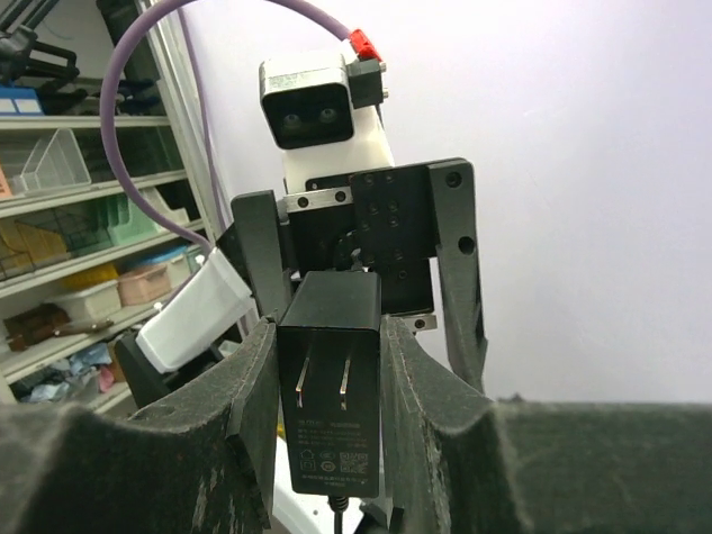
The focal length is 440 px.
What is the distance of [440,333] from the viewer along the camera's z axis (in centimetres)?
66.3

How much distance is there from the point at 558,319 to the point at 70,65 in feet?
8.213

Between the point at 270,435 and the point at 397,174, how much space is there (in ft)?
0.523

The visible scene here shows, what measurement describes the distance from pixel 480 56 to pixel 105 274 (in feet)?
7.256

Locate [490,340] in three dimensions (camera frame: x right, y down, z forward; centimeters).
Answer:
(19.6, 10.6, 63.7)

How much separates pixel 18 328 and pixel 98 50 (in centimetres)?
163.3

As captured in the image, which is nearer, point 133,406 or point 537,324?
point 537,324

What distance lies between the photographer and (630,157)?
505 millimetres

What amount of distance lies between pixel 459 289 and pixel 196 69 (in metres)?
0.652

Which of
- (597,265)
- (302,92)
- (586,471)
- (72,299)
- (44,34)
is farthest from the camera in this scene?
(44,34)

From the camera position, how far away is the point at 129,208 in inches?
90.53

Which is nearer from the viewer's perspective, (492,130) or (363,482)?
(363,482)

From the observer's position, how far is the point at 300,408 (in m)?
0.140

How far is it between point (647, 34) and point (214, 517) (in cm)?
59.1

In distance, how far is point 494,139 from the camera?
554mm

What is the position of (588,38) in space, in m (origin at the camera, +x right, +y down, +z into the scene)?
(0.259, -0.254, 0.485)

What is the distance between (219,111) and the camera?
0.702m

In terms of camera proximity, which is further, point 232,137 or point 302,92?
point 232,137

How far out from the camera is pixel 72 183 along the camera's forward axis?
203.5 cm

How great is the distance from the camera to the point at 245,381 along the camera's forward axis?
0.296 feet

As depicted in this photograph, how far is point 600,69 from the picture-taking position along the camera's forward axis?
489 millimetres

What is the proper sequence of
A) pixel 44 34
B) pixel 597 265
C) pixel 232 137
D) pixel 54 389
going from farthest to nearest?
pixel 44 34 > pixel 54 389 > pixel 232 137 > pixel 597 265

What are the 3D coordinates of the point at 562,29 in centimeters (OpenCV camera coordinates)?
(23.3, -26.7, 49.2)
